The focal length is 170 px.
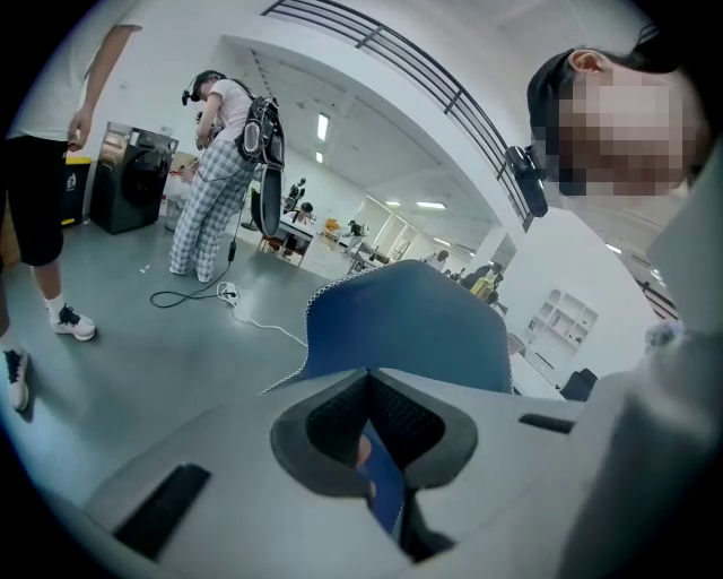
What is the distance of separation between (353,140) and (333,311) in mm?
4314

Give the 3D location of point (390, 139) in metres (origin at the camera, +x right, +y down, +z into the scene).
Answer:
(0.493, -2.630, 2.498)

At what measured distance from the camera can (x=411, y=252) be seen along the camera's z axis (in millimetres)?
6219

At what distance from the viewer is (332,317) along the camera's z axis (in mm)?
333

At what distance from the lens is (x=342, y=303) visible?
328mm

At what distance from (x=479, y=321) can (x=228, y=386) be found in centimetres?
91.4

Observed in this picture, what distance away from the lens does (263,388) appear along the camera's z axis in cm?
64.4

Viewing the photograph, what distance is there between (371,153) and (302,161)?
2835mm

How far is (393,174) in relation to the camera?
3892mm

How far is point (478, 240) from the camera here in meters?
4.58

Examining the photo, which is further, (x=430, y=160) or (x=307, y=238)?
(x=430, y=160)

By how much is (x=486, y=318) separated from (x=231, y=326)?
3.710ft

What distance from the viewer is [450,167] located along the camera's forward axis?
2101 mm

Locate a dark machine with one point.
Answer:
(136, 182)

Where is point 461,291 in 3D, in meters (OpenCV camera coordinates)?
(0.203, 0.011, 0.323)

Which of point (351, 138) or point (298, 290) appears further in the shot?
point (351, 138)

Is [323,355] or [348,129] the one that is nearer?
[323,355]

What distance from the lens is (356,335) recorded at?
333 millimetres

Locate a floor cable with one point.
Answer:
(227, 296)
